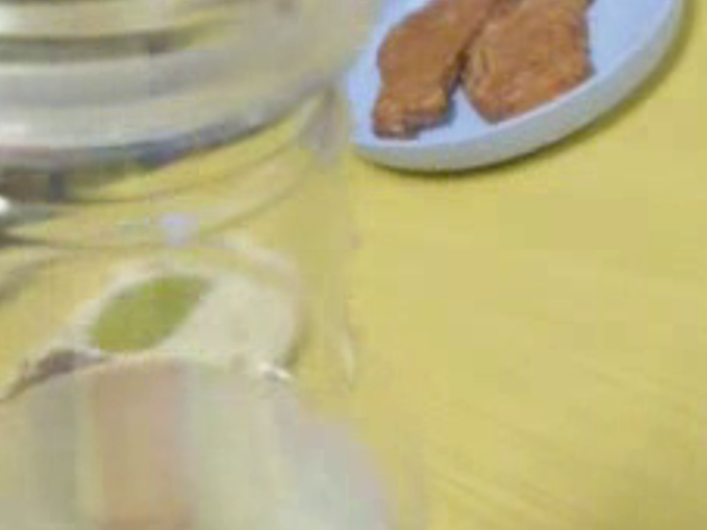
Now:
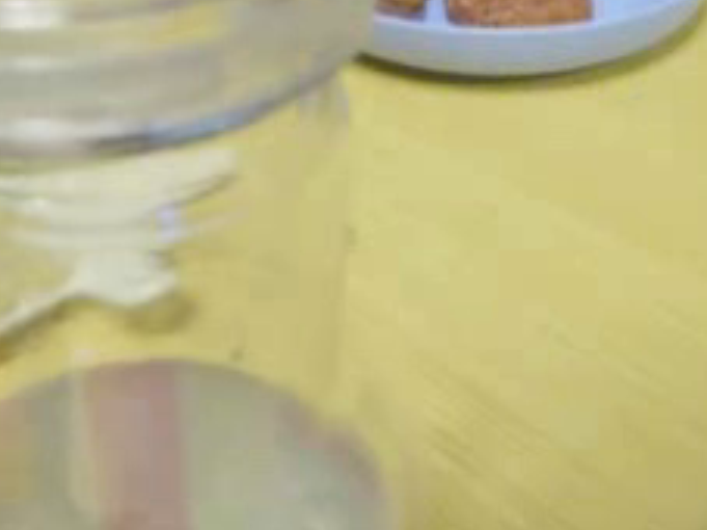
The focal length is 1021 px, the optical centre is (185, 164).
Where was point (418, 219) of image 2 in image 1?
[483, 309]
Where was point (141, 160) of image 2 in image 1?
moved
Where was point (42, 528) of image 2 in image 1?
moved
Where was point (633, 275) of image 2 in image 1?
[665, 310]
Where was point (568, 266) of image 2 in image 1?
[609, 317]
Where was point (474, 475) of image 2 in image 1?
[557, 518]
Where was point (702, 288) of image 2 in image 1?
out of view
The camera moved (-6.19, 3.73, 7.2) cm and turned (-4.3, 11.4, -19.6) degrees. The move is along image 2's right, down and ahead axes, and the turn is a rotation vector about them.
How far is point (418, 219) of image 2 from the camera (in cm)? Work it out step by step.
Match in image 1: (483, 309)
Lens distortion: too large to triangulate
Estimated depth ≈ 33.4 cm
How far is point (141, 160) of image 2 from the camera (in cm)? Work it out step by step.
Match in image 1: it moved, so can't triangulate
Estimated depth ≈ 7.4 cm
